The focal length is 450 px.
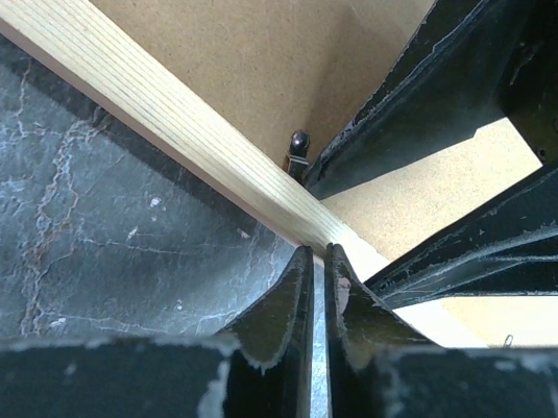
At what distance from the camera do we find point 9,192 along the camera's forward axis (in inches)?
4.57

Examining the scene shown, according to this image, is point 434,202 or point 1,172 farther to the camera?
point 434,202

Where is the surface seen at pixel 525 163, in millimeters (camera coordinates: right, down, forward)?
(130, -24, 226)

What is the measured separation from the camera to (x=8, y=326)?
12.2cm

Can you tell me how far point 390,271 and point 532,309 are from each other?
200 mm

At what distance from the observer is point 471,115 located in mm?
138

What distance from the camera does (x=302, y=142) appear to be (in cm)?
14.5

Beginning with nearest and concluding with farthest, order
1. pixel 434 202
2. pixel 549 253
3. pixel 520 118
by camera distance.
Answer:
1. pixel 549 253
2. pixel 520 118
3. pixel 434 202

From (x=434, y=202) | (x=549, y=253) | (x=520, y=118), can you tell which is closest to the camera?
(x=549, y=253)

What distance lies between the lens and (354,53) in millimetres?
150

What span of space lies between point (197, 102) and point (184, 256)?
5.1 centimetres

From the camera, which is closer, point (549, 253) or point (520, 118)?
point (549, 253)

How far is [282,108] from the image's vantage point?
13.9 cm

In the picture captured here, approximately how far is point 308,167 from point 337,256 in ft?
0.114

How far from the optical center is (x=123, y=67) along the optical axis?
10.4 centimetres

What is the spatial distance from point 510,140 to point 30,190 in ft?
0.671

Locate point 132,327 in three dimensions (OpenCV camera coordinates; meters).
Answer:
(-0.043, 0.035, 0.140)

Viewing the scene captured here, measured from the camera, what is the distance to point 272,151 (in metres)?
0.141

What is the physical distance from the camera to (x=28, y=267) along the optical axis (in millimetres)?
122

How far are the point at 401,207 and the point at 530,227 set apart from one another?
8.8cm

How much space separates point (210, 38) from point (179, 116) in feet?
0.083

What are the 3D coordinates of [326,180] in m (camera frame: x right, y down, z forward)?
(0.015, -0.009, 0.142)

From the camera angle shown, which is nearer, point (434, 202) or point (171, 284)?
point (171, 284)
